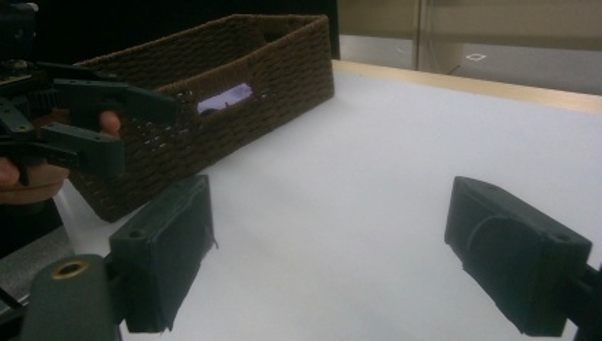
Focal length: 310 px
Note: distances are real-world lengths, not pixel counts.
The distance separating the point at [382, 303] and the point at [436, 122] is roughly 0.262 m.
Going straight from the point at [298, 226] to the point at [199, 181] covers 0.212 m.
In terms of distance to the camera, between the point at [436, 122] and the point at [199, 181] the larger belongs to the point at [436, 122].
